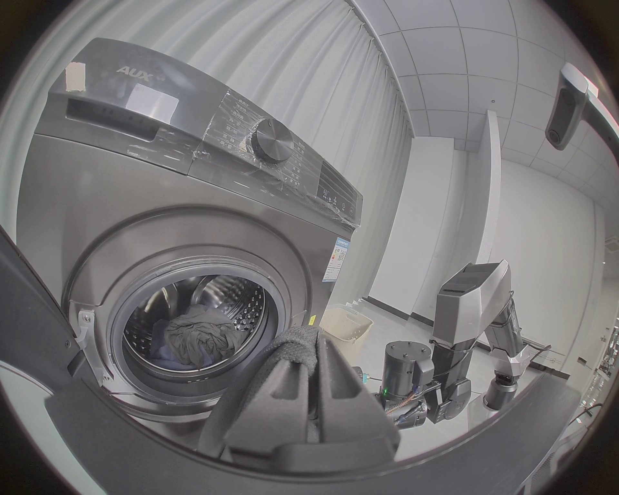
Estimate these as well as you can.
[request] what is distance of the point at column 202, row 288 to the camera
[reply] ~1.5 ft
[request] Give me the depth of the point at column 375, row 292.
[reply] ~8.1 ft
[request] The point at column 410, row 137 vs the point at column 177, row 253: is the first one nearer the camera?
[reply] nope
